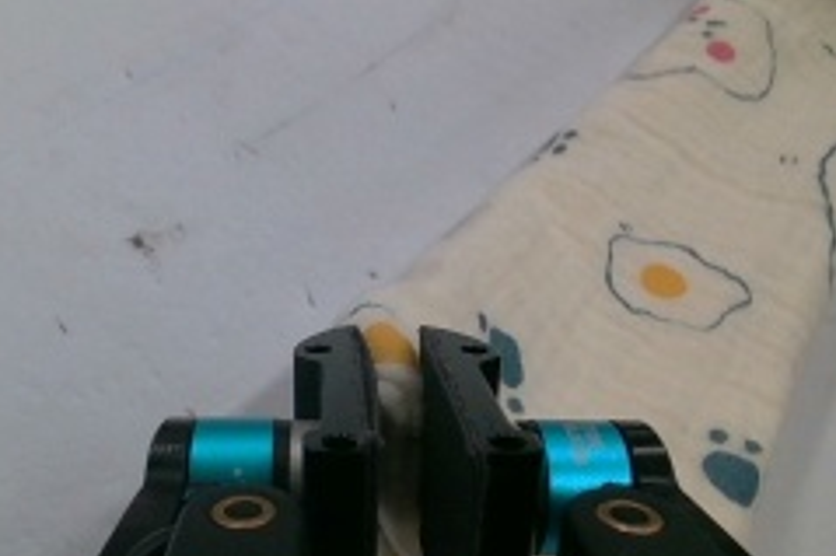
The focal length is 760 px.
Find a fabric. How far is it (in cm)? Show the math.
Pixel: (641, 264)
Edges: (547, 140), (781, 400)
Apparent span = √((781 − 547)² + (400 − 140)²) = 350 px
Actual span ≈ 7.9 cm
Distance from the camera = focal length × actual span / apparent span = 760 × 7.9 / 350 = 17.2 cm
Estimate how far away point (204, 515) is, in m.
0.07
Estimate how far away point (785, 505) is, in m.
0.16
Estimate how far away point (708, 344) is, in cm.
15.9
